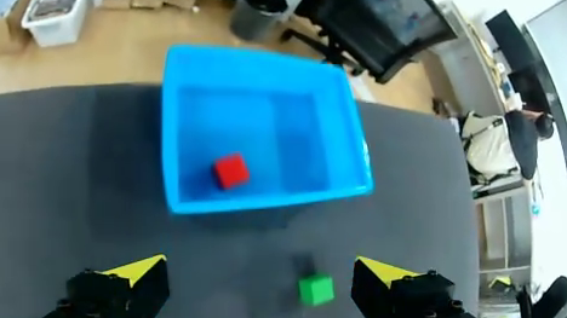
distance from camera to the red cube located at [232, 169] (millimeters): 265
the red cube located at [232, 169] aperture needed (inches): 1.3
